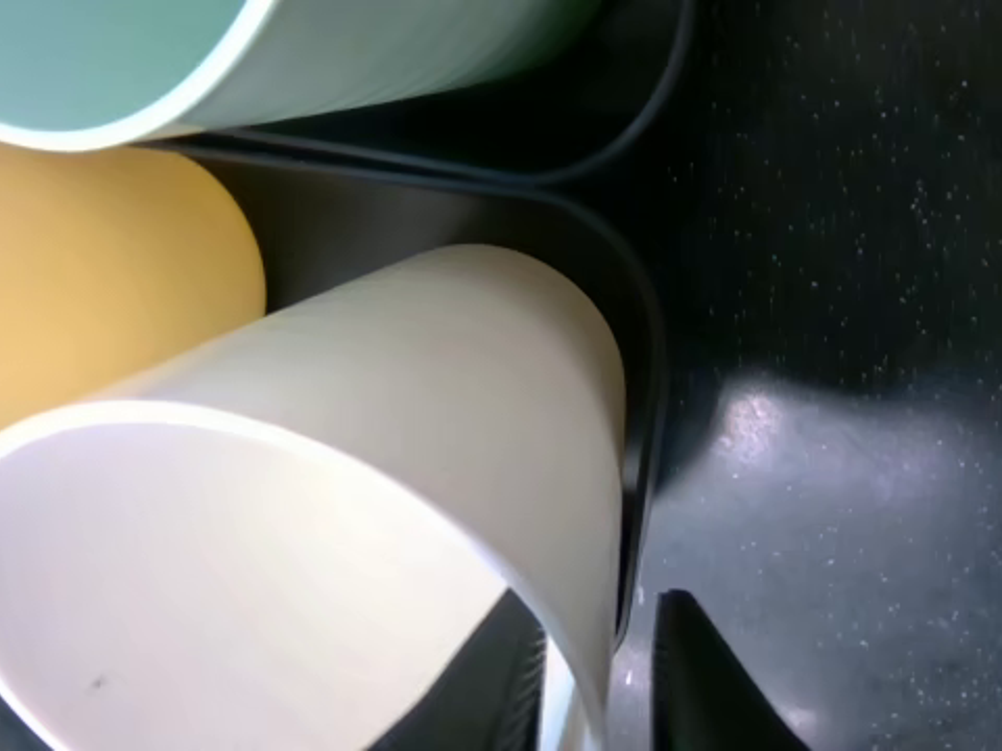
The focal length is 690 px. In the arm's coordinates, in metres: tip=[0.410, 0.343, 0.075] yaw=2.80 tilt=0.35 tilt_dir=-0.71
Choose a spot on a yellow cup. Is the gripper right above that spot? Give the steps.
Yellow cup: pixel (97, 263)
Spot straight below the gripper: (600, 624)
Offset right in the image ≈ -0.099 m
Offset up in the image ≈ 0.041 m
Image right, in the arm's axes = (cos(yaw), sin(yaw)) = (cos(2.80), sin(2.80)) = (-0.942, 0.335)
Image up, in the arm's axes = (-sin(yaw), cos(yaw)) = (-0.335, -0.942)
Move = offset right · image right + offset up · image up = -0.099 · (-0.942, 0.335) + 0.041 · (-0.335, -0.942) = (0.080, -0.072) m
Target = tip + move = (0.410, 0.343) + (0.080, -0.072) = (0.490, 0.271) m
Distance to move = √(0.080² + (-0.072)²) = 0.108 m
Lined up (within 0.02 m)? 0.108 ≥ 0.02, so no
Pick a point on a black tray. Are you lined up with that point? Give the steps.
Black tray: pixel (533, 128)
Spot straight below the gripper: (600, 624)
Offset right in the image ≈ -0.036 m
Offset up in the image ≈ 0.065 m
Image right, in the arm's axes = (cos(yaw), sin(yaw)) = (cos(2.80), sin(2.80)) = (-0.942, 0.335)
Image up, in the arm's axes = (-sin(yaw), cos(yaw)) = (-0.335, -0.942)
Move = offset right · image right + offset up · image up = -0.036 · (-0.942, 0.335) + 0.065 · (-0.335, -0.942) = (0.012, -0.073) m
Target = tip + move = (0.410, 0.343) + (0.012, -0.073) = (0.422, 0.270) m
Distance to move = √(0.012² + (-0.073)²) = 0.074 m
Lined up (within 0.02 m)? 0.074 ≥ 0.02, so no
